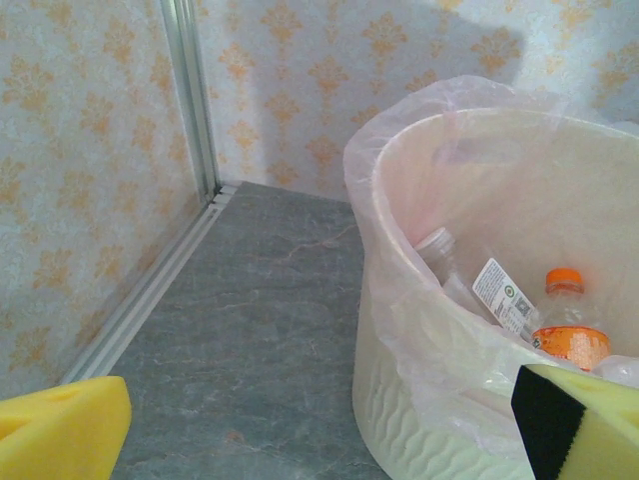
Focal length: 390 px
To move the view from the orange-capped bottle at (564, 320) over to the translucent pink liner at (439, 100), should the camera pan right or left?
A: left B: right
A
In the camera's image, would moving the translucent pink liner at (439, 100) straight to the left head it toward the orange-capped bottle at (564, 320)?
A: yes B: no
B
